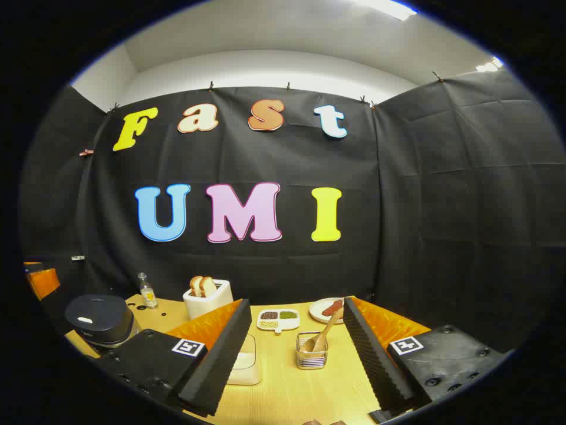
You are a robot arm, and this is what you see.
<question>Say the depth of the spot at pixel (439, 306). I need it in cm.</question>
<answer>60.1 centimetres.</answer>
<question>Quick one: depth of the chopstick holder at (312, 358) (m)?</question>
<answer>0.331 metres.</answer>
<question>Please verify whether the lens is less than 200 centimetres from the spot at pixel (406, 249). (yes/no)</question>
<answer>Yes.</answer>
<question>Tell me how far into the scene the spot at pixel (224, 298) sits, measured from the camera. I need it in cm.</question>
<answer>64.0 centimetres.</answer>
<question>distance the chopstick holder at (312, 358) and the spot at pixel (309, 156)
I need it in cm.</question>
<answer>105.9 centimetres.</answer>
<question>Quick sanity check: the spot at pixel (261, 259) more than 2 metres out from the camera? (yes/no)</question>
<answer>No.</answer>
